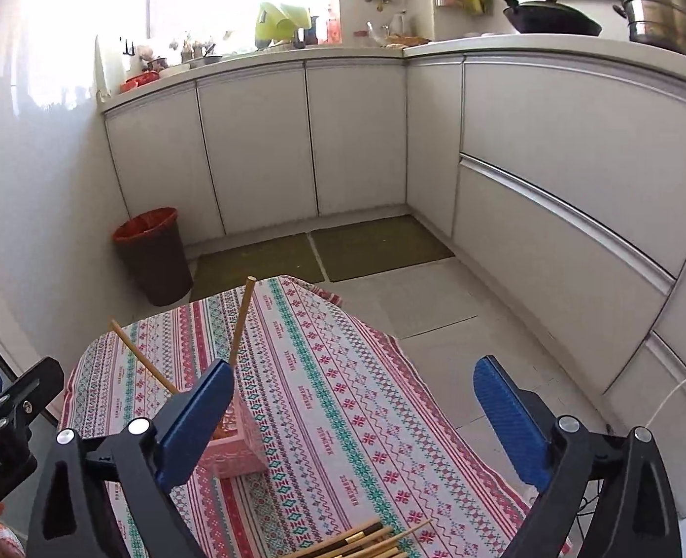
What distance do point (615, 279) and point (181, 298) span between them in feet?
4.26

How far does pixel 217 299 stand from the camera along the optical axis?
0.55 m

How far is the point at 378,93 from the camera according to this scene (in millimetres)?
1030

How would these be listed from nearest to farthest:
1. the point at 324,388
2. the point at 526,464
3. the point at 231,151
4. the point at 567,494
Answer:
1. the point at 567,494
2. the point at 526,464
3. the point at 324,388
4. the point at 231,151

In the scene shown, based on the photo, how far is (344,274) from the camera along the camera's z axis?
1076mm

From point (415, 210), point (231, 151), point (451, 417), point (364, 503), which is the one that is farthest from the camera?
point (415, 210)

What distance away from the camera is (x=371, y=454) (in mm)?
315

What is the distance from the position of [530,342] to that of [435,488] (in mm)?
639

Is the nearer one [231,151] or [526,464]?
[526,464]

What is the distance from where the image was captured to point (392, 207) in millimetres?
1355

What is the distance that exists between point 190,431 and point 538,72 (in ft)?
2.58

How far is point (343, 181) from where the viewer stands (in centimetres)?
121.9

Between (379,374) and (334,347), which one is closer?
(379,374)

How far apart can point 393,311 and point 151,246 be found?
815mm

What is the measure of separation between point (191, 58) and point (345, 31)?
0.84 meters

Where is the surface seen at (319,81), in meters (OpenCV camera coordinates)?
(-0.093, -0.731, 0.953)

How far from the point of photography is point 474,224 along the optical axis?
88.2 cm

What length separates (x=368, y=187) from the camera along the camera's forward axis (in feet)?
4.14

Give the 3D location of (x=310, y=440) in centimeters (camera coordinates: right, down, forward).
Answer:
(-4.1, 19.9, 33.6)

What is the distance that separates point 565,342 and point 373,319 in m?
0.54

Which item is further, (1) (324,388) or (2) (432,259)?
(2) (432,259)

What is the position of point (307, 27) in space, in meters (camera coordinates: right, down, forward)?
(-0.184, -1.189, 1.070)

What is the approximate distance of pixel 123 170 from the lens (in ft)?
2.99
